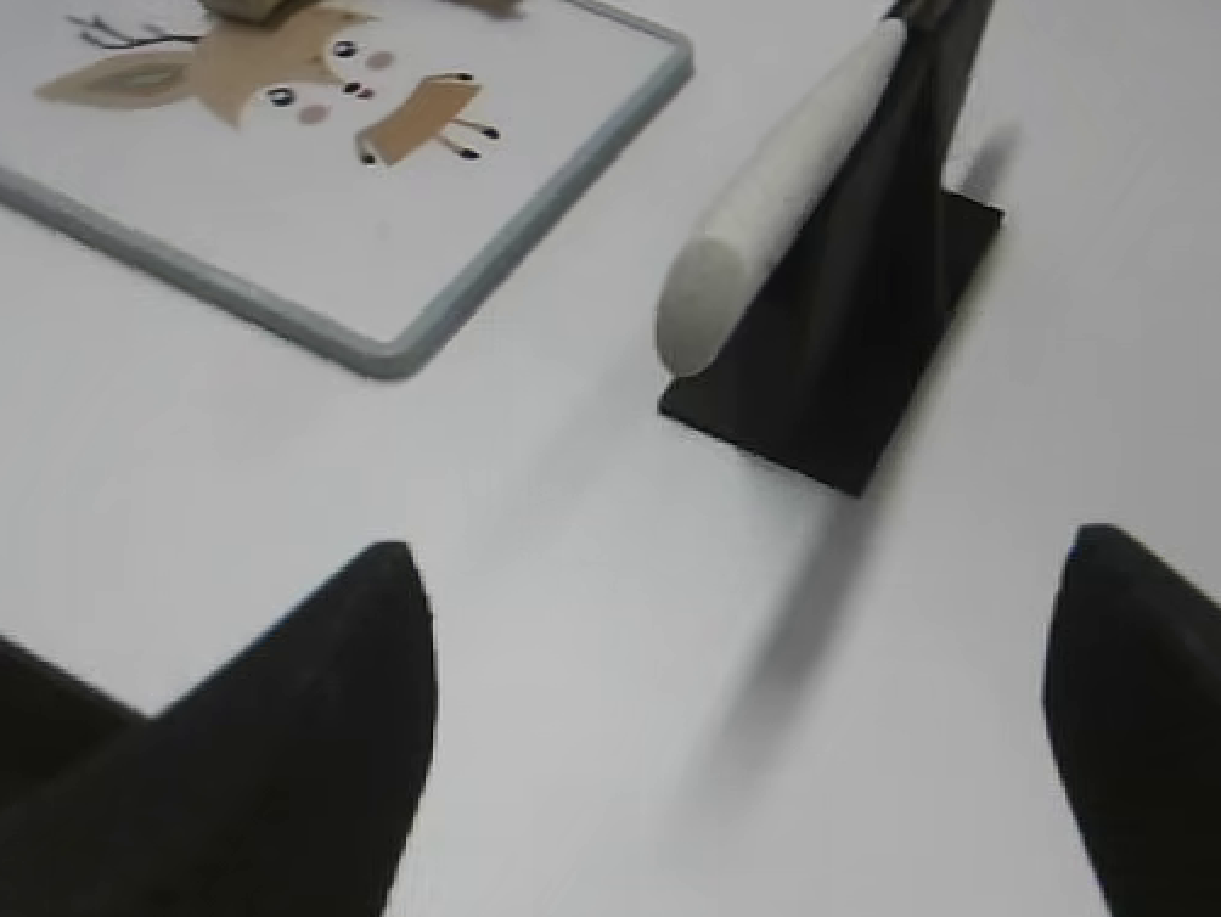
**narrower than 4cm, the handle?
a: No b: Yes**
b

